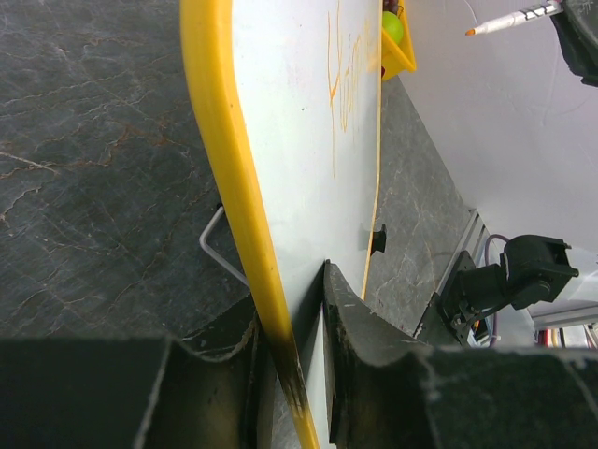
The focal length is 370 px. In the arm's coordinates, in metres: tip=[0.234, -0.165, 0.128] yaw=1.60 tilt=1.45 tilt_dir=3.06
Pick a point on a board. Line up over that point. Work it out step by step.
Board: pixel (283, 77)
Spot straight below the gripper: (299, 273)
Error right in the picture ≈ -0.057 m
Error up in the picture ≈ 0.016 m
Picture right, in the arm's axes = (cos(yaw), sin(yaw)) = (cos(1.60), sin(1.60)) = (-0.029, 1.000)
Picture up, in the arm's axes = (-sin(yaw), cos(yaw)) = (-1.000, -0.029)
Move = error right × picture right + error up × picture up = -0.057 × (-0.029, 1.000) + 0.016 × (-1.000, -0.029) = (-0.014, -0.057) m
Target = tip + move = (0.234, -0.165) + (-0.014, -0.057) = (0.220, -0.222) m
Length of the move = √((-0.014)² + (-0.057)²) = 0.059 m
Lined up to begin with (within 0.02 m)? 0.059 ≥ 0.02, so no
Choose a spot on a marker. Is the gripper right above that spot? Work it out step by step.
Marker: pixel (511, 18)
Spot straight below the gripper: (299, 273)
Error right in the picture ≈ 0.122 m
Error up in the picture ≈ 0.205 m
Picture right, in the arm's axes = (cos(yaw), sin(yaw)) = (cos(1.60), sin(1.60)) = (-0.029, 1.000)
Picture up, in the arm's axes = (-sin(yaw), cos(yaw)) = (-1.000, -0.029)
Move = error right × picture right + error up × picture up = 0.122 × (-0.029, 1.000) + 0.205 × (-1.000, -0.029) = (-0.209, 0.116) m
Target = tip + move = (0.234, -0.165) + (-0.209, 0.116) = (0.025, -0.049) m
Length of the move = √((-0.209)² + 0.116²) = 0.239 m
Lined up (within 0.02 m)? 0.239 ≥ 0.02, so no
